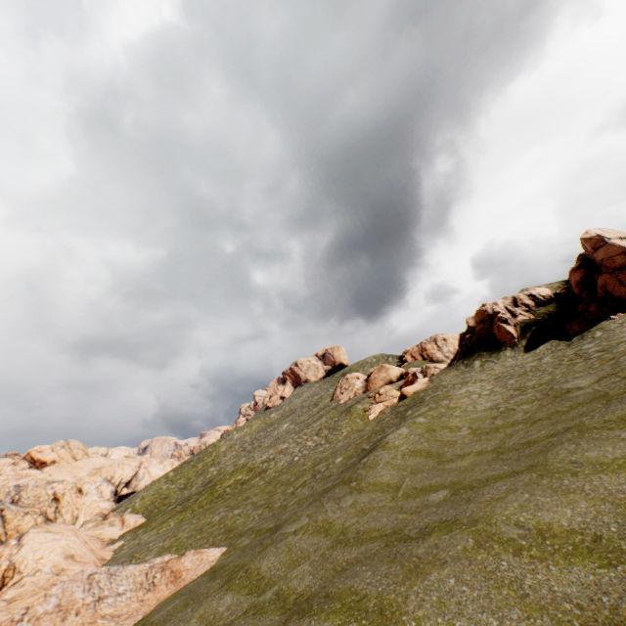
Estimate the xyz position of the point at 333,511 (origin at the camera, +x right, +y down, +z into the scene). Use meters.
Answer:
(0.86, 8.46, 13.38)

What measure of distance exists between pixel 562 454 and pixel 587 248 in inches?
1076

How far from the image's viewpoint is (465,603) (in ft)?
16.5

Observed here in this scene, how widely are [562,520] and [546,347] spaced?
25.4m

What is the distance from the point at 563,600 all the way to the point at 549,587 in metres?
0.31

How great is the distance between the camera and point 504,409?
18.3 metres

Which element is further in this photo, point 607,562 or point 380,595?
point 380,595

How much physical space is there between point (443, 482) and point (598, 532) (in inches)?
262

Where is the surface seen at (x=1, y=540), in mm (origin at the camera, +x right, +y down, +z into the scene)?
(-52969, 38667, 53219)

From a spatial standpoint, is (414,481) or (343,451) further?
(343,451)

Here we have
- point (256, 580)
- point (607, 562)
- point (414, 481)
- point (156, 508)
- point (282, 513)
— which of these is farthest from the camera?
point (156, 508)

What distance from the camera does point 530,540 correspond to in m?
5.87

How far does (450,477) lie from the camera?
11906 millimetres

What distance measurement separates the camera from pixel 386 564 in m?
6.97

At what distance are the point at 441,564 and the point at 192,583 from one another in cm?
1373

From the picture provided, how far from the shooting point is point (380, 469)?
52.0ft

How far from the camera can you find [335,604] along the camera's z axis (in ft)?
20.0

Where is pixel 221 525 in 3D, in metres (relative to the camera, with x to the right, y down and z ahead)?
(-7.30, 16.98, 24.98)

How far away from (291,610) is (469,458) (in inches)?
366

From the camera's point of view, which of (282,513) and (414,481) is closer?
(414,481)

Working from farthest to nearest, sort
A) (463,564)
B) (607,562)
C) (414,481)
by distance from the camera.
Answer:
(414,481) > (463,564) > (607,562)

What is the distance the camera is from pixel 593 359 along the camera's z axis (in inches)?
727

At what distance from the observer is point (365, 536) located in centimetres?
1008
